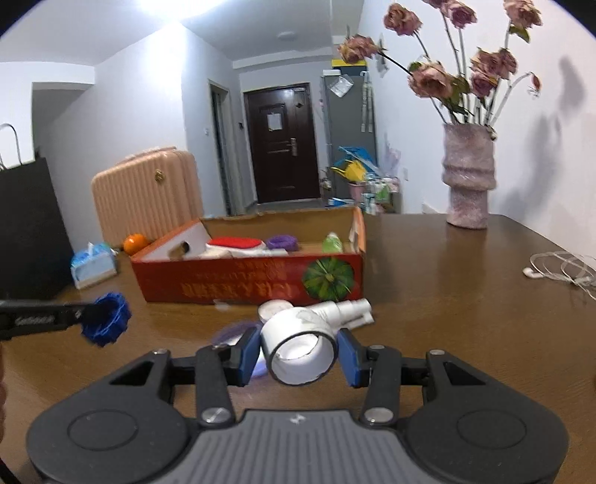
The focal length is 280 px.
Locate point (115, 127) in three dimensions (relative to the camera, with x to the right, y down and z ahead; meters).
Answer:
(-2.176, -1.659, 2.447)

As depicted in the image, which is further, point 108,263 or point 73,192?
point 73,192

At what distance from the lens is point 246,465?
0.142ft

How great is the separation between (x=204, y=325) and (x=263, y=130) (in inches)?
191.57

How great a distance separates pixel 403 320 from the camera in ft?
0.95

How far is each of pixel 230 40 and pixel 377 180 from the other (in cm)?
305.5

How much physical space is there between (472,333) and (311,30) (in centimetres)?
425.0

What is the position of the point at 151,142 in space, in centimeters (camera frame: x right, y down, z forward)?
(-163.4, -137.8, 253.4)

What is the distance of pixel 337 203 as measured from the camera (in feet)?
10.02

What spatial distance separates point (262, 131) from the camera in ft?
14.69

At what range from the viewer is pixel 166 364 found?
3.31 inches

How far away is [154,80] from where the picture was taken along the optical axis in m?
2.23

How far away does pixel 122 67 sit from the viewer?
7.003 feet

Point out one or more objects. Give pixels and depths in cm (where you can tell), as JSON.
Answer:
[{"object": "red brush", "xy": [235, 243], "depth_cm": 49.6}, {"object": "white tape roll", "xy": [300, 346]}, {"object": "white bottle", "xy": [345, 311], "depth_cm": 27.9}, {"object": "green bottle", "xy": [332, 244], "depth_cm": 44.0}, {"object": "red cardboard box", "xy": [253, 285], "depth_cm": 33.4}, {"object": "purple lid", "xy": [282, 242], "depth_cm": 51.1}]

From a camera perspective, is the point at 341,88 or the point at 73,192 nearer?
the point at 341,88

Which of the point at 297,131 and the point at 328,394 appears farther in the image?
the point at 297,131

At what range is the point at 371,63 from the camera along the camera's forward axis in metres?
2.23

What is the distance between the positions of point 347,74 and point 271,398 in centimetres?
337.2
